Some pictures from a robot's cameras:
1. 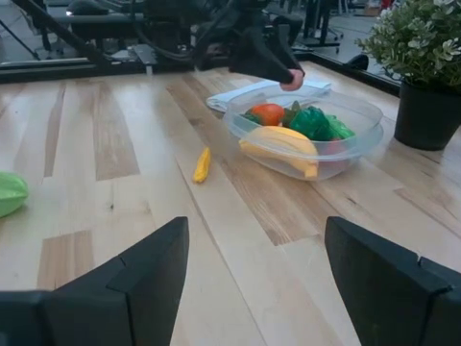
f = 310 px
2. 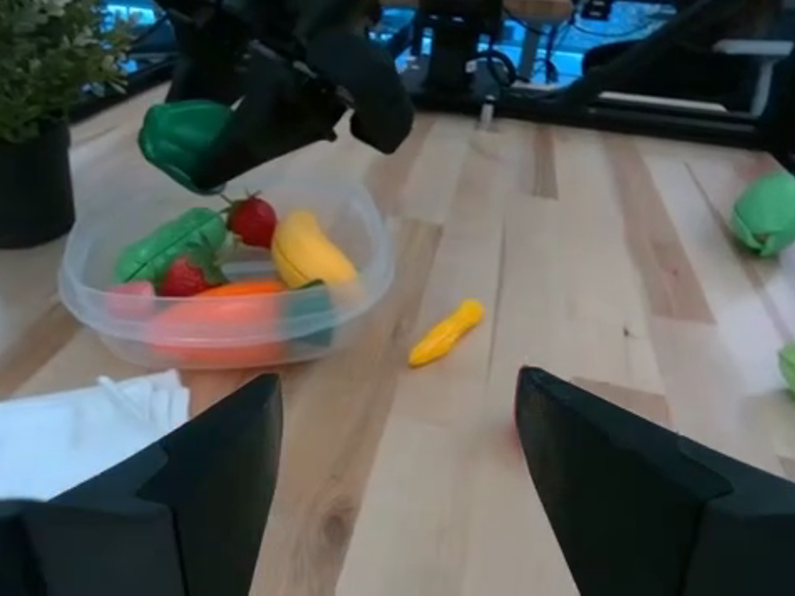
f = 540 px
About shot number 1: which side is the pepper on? Right.
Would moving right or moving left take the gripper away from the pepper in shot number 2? Right.
